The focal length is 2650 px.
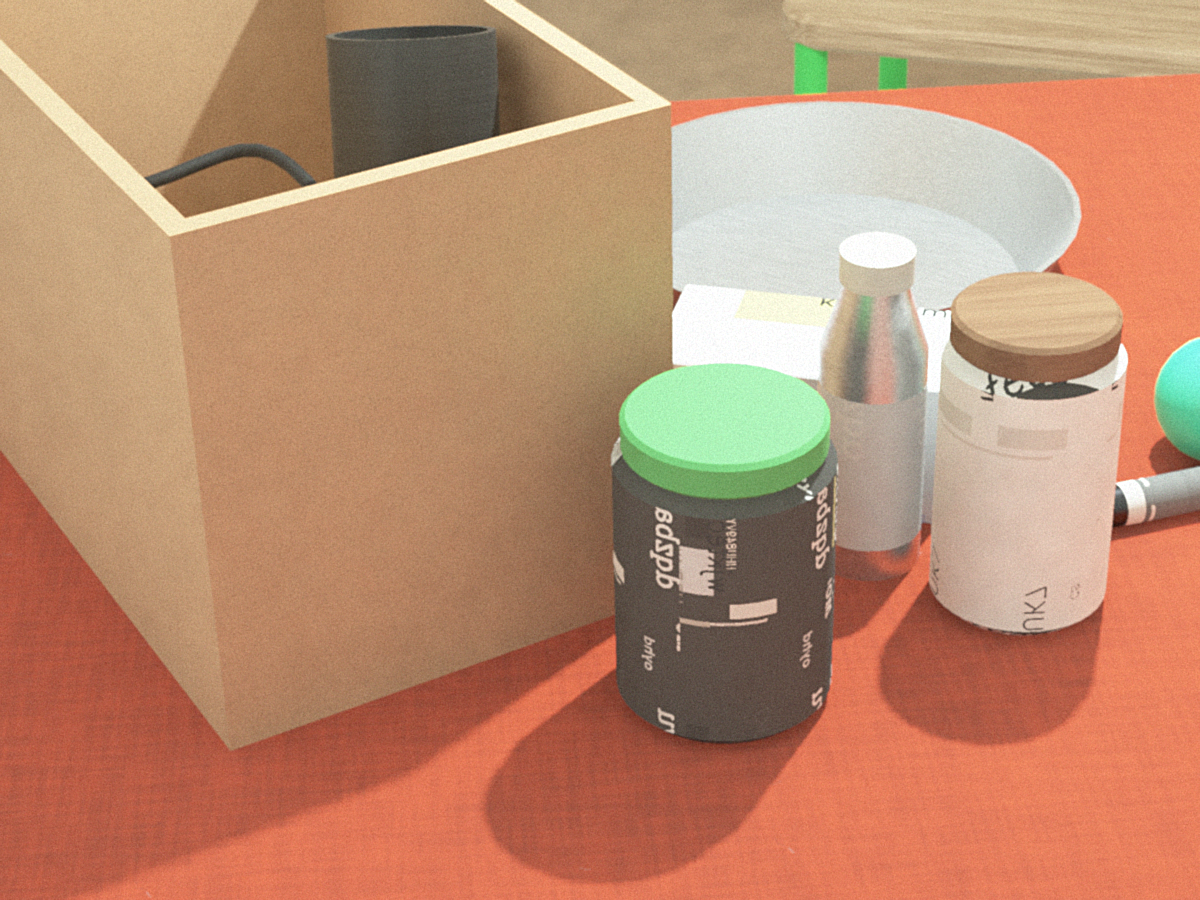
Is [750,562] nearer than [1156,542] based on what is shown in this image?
Yes

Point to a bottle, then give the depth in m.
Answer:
(876,407), 1.060 m

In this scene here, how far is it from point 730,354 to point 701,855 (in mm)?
259

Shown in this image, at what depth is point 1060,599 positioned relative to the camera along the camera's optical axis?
105.4 cm

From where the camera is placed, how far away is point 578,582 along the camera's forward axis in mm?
1068

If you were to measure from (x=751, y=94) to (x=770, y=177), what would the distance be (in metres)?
1.809

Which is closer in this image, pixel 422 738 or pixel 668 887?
pixel 668 887

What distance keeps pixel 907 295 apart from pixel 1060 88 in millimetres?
519

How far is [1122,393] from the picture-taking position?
1.028m

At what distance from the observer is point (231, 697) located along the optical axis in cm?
100.3

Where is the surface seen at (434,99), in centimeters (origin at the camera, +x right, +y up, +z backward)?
(-6.4, 13.6, -102.6)

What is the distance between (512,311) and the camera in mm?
990

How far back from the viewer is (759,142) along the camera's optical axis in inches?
55.24

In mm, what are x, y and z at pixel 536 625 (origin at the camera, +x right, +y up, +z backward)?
(-26, -71, -1067)

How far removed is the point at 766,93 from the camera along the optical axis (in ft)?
10.466

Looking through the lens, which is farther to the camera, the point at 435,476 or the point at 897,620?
the point at 897,620

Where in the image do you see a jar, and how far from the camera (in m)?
[1027,452], 1.017 m

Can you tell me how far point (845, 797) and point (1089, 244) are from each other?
0.471 metres

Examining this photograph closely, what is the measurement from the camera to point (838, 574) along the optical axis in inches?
43.59
